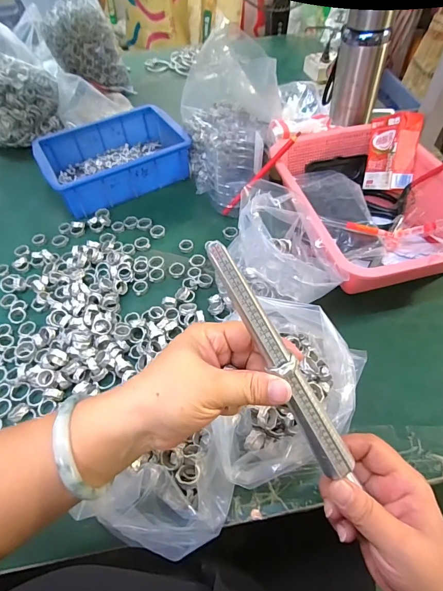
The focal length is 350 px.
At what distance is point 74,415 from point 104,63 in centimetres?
88.2

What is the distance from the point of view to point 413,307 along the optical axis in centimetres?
45.5

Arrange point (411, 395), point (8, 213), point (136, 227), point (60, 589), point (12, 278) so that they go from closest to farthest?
point (60, 589)
point (411, 395)
point (12, 278)
point (136, 227)
point (8, 213)

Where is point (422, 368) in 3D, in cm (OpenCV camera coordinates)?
(23.0, 8.4, 39.5)

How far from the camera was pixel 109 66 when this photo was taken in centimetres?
82.6

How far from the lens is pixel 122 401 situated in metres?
0.220

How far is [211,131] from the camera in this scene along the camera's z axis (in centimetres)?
57.9

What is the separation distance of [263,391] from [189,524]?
157 millimetres

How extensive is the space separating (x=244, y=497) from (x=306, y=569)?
7.04 inches

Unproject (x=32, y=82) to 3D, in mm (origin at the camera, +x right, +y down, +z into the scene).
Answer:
(-357, -401, 655)

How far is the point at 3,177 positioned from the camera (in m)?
0.677

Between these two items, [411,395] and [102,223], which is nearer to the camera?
[411,395]

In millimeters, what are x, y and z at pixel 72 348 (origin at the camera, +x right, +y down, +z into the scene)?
(-179, 64, 416)

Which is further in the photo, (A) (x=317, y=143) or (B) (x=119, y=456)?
(A) (x=317, y=143)

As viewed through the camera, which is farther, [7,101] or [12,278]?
[7,101]

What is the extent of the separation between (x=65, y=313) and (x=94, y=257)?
104mm

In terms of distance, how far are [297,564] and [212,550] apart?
0.351 feet

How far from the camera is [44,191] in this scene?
25.93 inches

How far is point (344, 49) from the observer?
53.6cm

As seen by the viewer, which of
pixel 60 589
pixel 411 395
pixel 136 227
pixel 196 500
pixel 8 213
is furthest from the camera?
pixel 8 213

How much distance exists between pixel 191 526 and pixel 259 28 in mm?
2712

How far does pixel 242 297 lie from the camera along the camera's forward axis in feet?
0.712

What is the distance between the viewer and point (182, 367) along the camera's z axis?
0.722 feet
